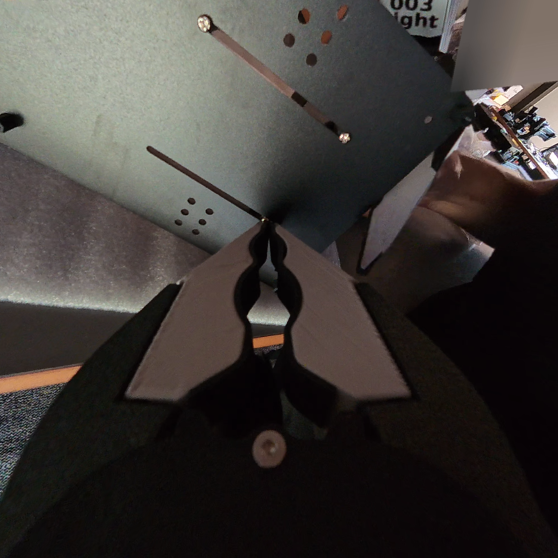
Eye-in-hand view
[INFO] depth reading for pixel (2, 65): 4.5 inches
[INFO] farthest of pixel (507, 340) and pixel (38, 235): Pixel (507, 340)
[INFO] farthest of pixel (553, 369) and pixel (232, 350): Pixel (553, 369)
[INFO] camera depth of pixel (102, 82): 4.7 inches
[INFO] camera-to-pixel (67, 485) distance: 2.1 inches
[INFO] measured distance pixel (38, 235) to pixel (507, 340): 10.9 inches
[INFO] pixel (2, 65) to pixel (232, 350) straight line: 6.1 inches
